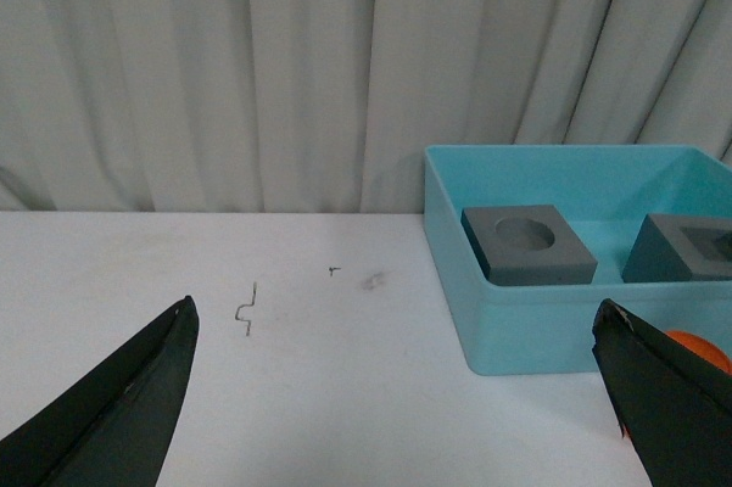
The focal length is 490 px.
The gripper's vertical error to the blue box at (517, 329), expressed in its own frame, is 0.191 m down.
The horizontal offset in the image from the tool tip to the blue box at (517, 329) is 0.121 m right.
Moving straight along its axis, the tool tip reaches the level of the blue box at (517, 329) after 0.186 m.
